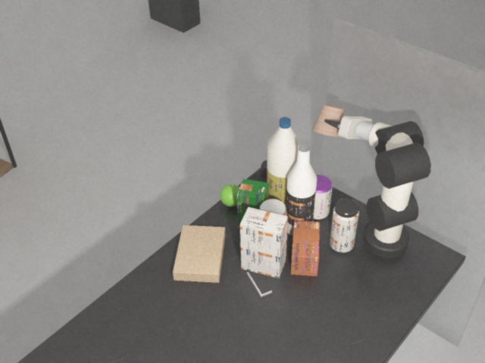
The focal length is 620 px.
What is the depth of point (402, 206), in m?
1.54
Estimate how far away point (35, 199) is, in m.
2.94
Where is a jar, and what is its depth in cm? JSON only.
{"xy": [344, 224], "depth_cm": 157.4}
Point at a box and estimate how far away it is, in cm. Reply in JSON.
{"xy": [263, 242], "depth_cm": 151.8}
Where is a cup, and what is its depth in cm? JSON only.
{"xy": [328, 115], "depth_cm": 175.6}
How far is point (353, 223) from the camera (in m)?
1.58
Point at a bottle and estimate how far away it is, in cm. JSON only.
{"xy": [281, 159], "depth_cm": 160.2}
